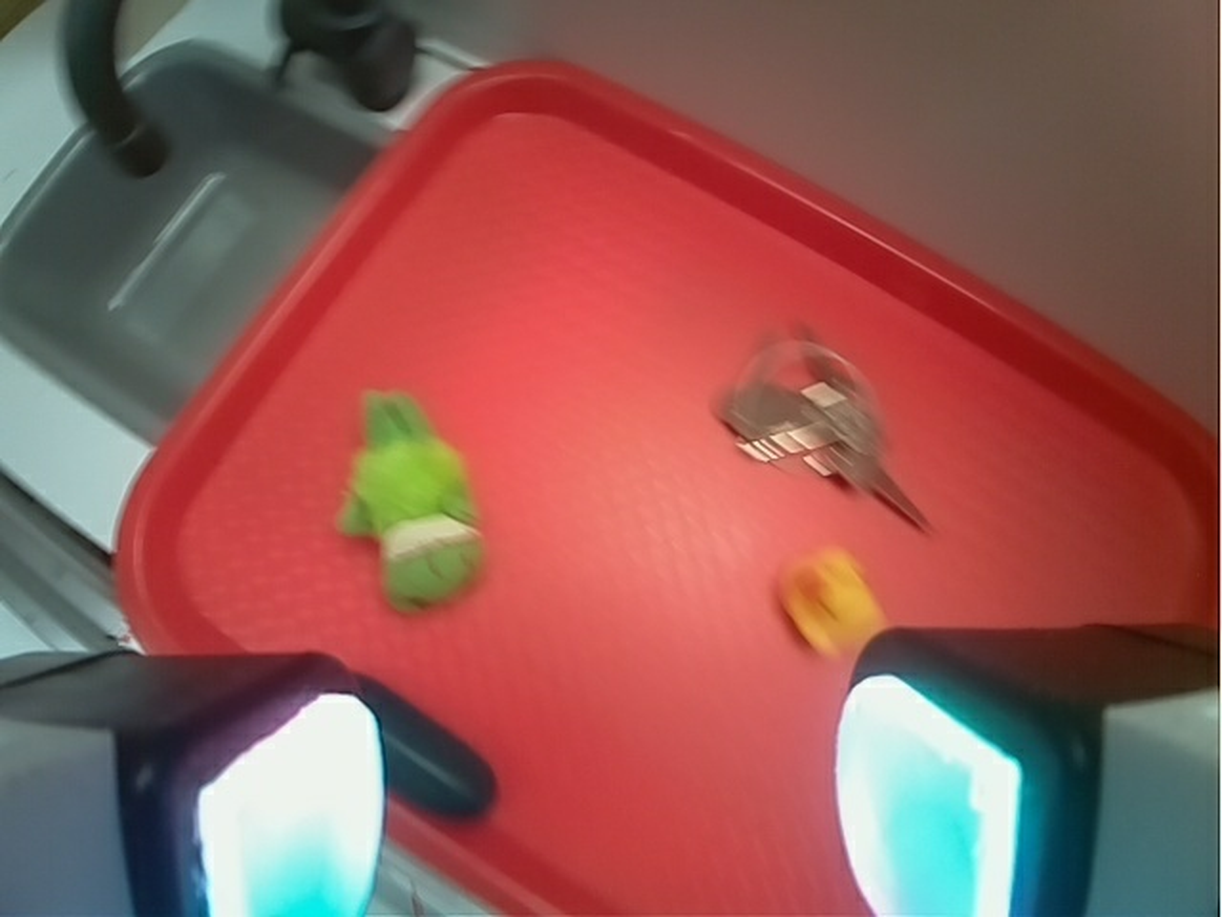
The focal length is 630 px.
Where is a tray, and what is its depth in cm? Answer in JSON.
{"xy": [592, 497], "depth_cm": 25.0}
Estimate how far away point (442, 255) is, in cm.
27.1
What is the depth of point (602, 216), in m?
0.277
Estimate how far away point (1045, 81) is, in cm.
19.6
